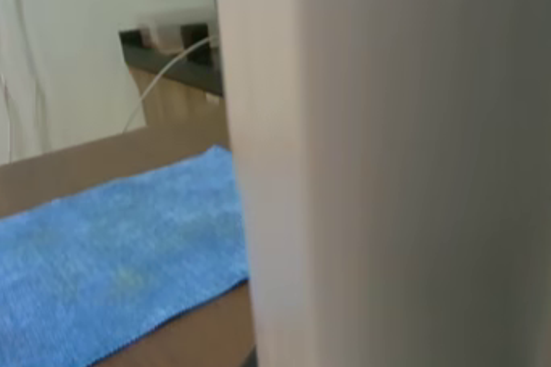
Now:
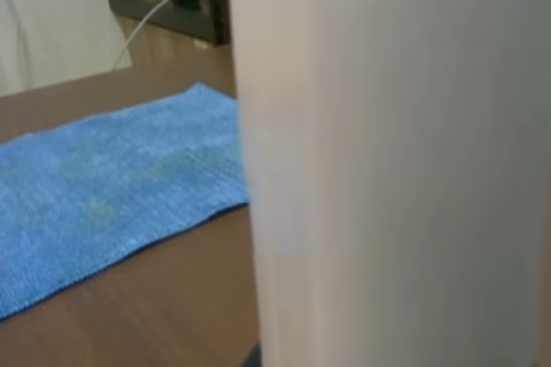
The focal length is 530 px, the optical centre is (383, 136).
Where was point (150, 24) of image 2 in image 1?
[164, 79]
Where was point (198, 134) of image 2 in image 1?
[218, 199]
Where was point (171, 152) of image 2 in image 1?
[193, 218]
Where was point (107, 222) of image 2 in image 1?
[136, 292]
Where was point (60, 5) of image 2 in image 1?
[77, 61]
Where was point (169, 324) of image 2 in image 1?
out of view
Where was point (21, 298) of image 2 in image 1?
out of view
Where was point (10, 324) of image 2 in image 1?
out of view
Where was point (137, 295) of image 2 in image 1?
out of view
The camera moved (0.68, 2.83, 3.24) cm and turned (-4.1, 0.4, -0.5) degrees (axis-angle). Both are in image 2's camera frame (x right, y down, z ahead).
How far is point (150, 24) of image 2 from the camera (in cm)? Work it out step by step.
In image 1: (164, 79)
Lens distortion: small
Corrected for the turn = (164, 79) rotated by (4.1, -0.4, 0.5) degrees = (158, 38)
Shift in y = 38 - 24 = 14 px
Pixels from centre = 38 - 136 = -98 px
Depth = (focal length * move down - pixels from centre * move ahead) / shift = (530 * 2.83 - (-98) * 3.24) / 14 = (1499.9 - (-317.52)) / 14 = 1817.42 / 14 = 129.8 cm
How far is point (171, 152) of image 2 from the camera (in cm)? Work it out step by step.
In image 1: (193, 218)
Lens distortion: small
Corrected for the turn = (193, 218) rotated by (4.1, -0.4, 0.5) degrees = (190, 178)
Shift in y = 178 - 152 = 26 px
Pixels from centre = 178 - 136 = 42 px
Depth = (focal length * move down - pixels from centre * move ahead) / shift = (530 * 2.83 - 42 * 3.24) / 26 = (1499.9 - 136.08) / 26 = 1363.82 / 26 = 52.5 cm
